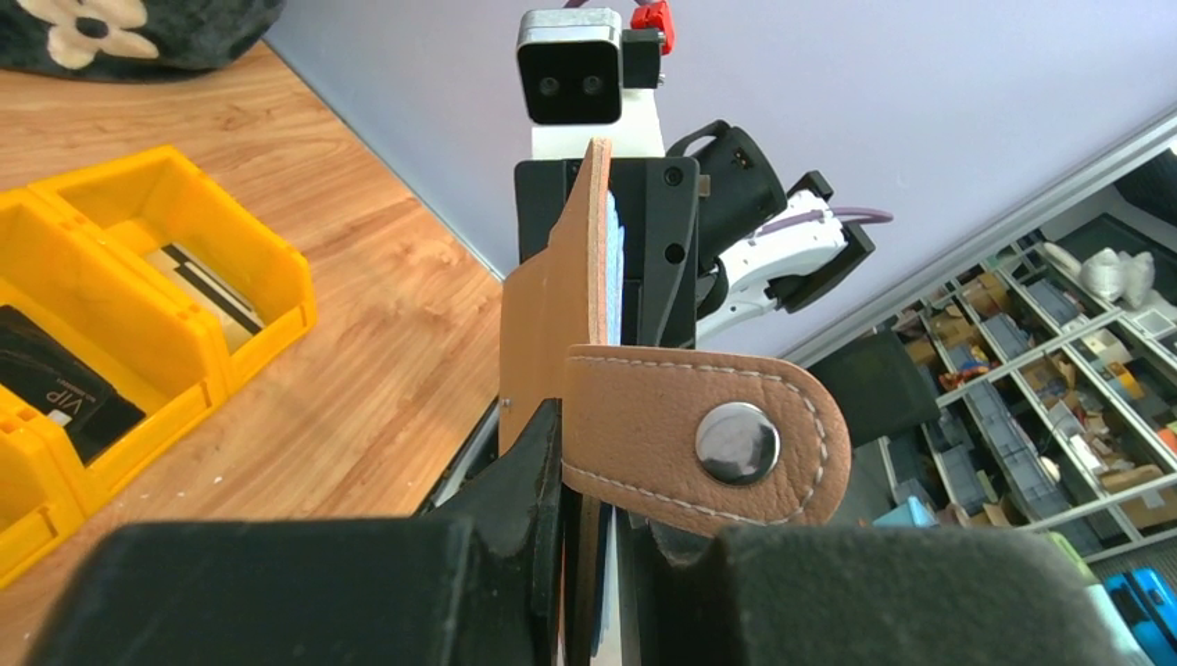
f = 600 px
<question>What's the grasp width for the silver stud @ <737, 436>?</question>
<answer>0.5 in.</answer>
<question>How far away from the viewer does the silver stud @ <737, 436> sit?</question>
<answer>3.3 in.</answer>
